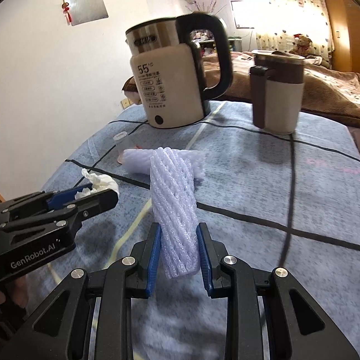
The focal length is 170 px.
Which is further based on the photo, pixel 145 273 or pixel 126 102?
pixel 126 102

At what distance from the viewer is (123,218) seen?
0.187 m

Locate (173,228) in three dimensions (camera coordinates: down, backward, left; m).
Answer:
(0.032, -0.109, 0.004)

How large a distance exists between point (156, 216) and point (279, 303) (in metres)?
0.096

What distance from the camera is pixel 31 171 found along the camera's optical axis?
84.7cm

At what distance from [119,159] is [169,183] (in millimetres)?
179

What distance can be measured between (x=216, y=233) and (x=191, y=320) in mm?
83

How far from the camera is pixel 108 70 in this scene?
1138 millimetres

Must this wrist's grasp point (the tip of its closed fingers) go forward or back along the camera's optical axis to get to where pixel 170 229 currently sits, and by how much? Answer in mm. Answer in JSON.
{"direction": "back", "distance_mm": 19}

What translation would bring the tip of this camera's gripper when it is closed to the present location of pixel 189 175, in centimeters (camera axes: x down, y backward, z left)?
(-4.5, -1.3, -0.9)

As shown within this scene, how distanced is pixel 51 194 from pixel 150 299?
0.141 meters

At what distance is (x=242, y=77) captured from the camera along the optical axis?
0.553 m

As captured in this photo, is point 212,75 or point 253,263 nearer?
point 253,263

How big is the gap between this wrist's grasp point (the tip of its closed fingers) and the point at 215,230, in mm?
46

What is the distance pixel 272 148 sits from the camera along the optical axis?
0.718ft

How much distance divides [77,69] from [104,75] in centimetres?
26.5

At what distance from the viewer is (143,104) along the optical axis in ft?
1.060

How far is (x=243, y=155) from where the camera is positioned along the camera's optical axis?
219mm

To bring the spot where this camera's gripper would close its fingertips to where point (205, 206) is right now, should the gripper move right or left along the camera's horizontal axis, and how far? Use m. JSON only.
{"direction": "right", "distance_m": 0.029}

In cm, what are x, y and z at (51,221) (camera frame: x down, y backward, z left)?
(2.7, -8.8, 8.7)

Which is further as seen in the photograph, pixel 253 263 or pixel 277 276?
pixel 253 263

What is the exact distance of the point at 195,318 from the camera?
0.101 meters

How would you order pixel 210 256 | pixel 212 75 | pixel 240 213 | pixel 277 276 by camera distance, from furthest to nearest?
pixel 212 75 → pixel 240 213 → pixel 210 256 → pixel 277 276

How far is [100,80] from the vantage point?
111.2 cm

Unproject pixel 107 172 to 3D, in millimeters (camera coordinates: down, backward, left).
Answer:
(-13, -260, 117)

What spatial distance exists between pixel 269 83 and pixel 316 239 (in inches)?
8.14

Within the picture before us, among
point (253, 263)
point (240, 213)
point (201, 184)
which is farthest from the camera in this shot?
point (201, 184)
